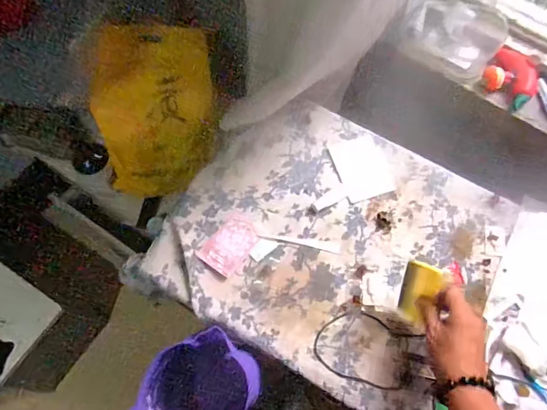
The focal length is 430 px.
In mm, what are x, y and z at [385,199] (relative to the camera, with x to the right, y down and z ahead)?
(181, -9, 679)

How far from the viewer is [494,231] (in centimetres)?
64.1

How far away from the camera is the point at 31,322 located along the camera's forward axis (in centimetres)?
113.8

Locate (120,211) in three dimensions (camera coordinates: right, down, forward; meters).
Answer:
(-0.326, 0.014, 0.969)

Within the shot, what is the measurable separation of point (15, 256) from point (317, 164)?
0.977 meters

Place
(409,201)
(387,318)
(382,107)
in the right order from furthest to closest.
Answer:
(382,107), (409,201), (387,318)

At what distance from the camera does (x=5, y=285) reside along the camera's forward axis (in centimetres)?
116.1

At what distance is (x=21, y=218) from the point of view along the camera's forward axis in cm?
123.5

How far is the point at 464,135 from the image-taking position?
28.61 inches

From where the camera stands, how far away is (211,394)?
1.609ft

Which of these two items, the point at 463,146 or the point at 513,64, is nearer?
the point at 513,64

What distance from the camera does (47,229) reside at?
1314mm

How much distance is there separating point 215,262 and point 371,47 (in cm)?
45.2

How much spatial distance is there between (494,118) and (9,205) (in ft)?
3.815

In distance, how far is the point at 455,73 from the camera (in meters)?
0.710

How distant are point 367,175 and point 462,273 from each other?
0.212 metres

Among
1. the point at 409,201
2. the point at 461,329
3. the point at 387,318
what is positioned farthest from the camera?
the point at 409,201

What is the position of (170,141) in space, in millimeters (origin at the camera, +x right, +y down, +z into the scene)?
(-220, -137, 965)

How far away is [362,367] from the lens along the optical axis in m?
0.581

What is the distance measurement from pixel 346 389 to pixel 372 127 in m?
0.462

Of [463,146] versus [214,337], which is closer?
[214,337]

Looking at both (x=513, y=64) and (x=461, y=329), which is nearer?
(x=461, y=329)

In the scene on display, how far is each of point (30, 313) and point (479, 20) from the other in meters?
1.196
